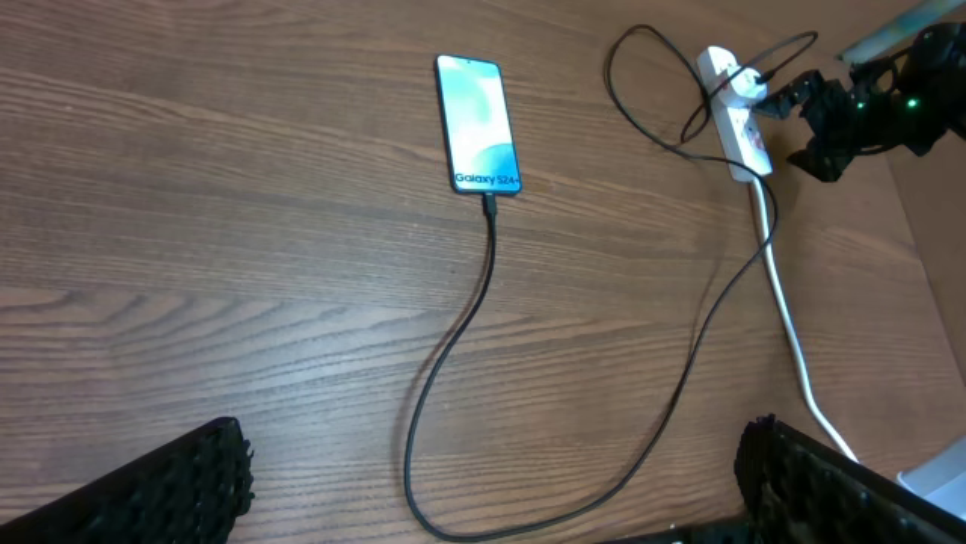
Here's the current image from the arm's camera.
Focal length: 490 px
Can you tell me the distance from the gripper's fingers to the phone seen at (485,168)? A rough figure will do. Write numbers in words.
Forty-two centimetres.

